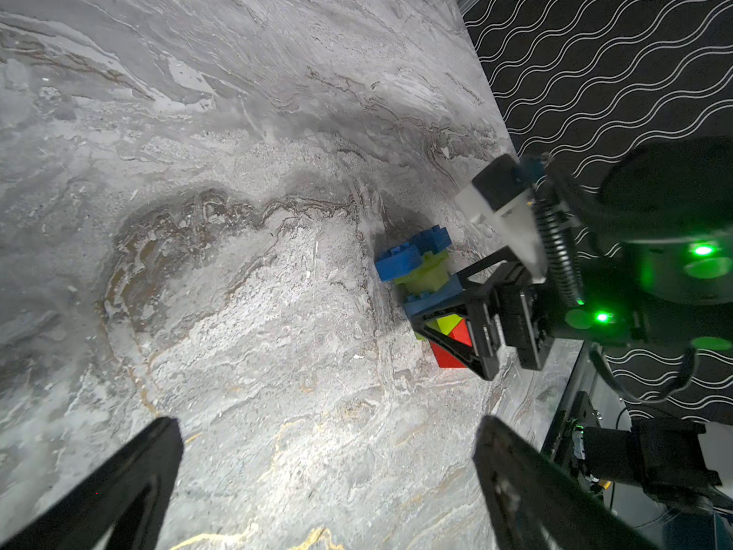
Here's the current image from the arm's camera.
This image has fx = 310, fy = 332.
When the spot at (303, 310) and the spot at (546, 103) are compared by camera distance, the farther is the spot at (546, 103).
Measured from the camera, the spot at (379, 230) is 330 mm away.
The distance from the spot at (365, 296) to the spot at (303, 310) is 69 mm.
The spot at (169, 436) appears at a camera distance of 87 mm.
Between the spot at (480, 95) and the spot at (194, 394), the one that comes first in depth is the spot at (194, 394).
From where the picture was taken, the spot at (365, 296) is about 294 mm away.
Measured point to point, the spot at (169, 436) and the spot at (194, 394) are 105 mm apart.
